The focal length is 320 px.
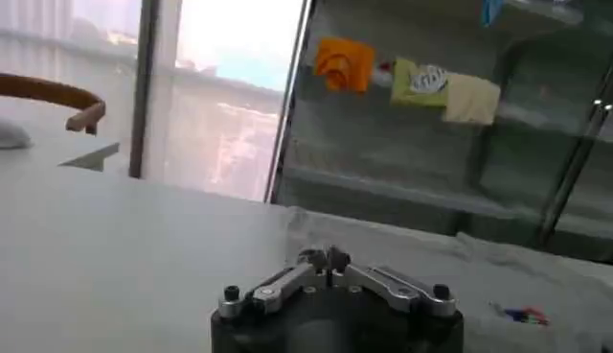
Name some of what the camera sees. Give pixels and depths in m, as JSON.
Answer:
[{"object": "shirt", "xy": [478, 259], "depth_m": 0.515}]

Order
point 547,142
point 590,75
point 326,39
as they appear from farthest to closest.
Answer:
point 547,142
point 590,75
point 326,39

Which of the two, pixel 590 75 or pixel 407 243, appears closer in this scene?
pixel 407 243

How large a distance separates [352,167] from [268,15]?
825mm

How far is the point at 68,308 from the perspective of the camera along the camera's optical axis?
0.773 feet

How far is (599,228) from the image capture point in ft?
4.11

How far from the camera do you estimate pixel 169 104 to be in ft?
5.11

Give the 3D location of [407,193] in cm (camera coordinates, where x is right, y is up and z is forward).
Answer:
(36.4, -5.7, 111.7)

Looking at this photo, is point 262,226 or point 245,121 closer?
point 262,226

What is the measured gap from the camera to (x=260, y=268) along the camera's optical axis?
0.35 metres

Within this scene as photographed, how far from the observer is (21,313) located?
22.3 centimetres

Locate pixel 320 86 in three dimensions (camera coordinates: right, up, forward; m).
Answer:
(0.067, 0.385, 1.349)

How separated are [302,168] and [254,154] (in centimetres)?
63.1

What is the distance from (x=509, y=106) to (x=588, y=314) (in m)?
0.86

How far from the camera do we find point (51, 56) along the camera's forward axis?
1462mm

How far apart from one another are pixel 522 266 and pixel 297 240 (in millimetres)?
390

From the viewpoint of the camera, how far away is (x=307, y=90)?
4.423ft

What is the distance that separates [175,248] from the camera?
341mm
